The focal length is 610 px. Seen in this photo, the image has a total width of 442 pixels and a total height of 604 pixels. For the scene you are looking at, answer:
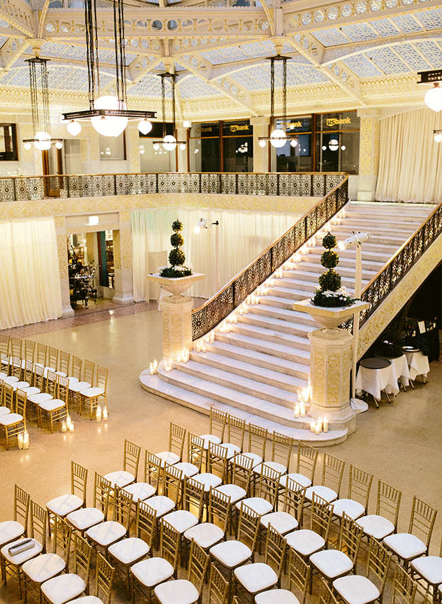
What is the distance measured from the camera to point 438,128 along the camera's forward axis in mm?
15469

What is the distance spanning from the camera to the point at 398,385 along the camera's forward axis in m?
12.0

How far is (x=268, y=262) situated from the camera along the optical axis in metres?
13.9

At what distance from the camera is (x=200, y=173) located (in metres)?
19.5

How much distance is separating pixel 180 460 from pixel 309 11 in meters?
8.92

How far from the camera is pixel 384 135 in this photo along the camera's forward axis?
54.8ft

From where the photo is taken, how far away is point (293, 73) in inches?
655

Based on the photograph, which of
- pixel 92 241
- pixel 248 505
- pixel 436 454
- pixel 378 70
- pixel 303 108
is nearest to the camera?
pixel 248 505

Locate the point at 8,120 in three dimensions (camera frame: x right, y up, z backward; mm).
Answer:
(-6247, 5347, -17844)

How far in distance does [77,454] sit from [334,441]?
12.9 feet

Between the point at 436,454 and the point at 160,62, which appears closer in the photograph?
the point at 436,454

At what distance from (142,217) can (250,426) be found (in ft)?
40.8

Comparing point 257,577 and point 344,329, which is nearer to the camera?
point 257,577

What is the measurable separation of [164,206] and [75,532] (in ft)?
49.5

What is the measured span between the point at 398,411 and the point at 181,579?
5753 millimetres

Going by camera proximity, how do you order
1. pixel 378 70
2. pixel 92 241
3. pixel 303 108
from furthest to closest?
pixel 92 241 → pixel 303 108 → pixel 378 70

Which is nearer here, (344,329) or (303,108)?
(344,329)

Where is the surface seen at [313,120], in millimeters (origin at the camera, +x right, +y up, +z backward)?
(2808, 5502, -18359)

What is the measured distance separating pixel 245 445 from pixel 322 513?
2969 millimetres

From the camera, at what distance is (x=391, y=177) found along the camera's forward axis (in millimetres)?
16688

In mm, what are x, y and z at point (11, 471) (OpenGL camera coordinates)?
(-2993, -2428, -8688)

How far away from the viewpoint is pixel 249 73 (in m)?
17.3

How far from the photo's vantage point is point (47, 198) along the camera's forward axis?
17188 millimetres
